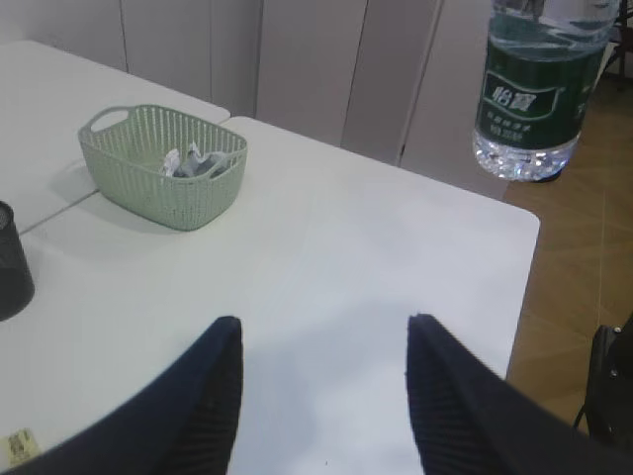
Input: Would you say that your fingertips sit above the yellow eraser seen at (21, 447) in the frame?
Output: Yes.
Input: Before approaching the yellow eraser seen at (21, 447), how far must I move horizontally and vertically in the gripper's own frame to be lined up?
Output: It's 24.6 cm to the left and 24.5 cm down in the gripper's frame.
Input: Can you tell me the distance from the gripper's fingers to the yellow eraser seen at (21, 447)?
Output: About 40.4 cm straight-line.
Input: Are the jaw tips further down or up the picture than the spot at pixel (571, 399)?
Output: The jaw tips are further up in the picture.
